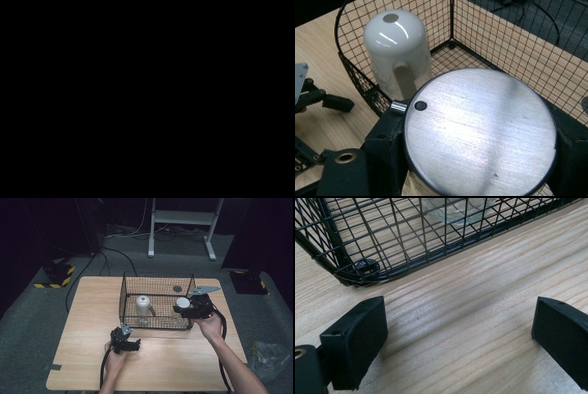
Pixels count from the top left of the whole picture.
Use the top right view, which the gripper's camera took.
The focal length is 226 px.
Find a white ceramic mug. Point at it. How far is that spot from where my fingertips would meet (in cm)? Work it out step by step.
Where the fingertips would meet: at (468, 113), depth ≈ 11.2 cm
White ceramic mug: at (399, 54), depth ≈ 19.7 cm
Forward = object depth - fingertip depth = 19.7 - 11.2 = 8.5 cm
Right of the fingertips ≈ -5.4 cm
Down from the fingertips ≈ -4.7 cm
Straight-line distance = sqrt(forward^2 + right^2 + down^2) = sqrt(8.5^2 + (-5.4)^2 + (-4.7)^2) = 11.1 cm
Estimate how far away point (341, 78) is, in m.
0.393
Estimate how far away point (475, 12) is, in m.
0.510
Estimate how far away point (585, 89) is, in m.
0.370
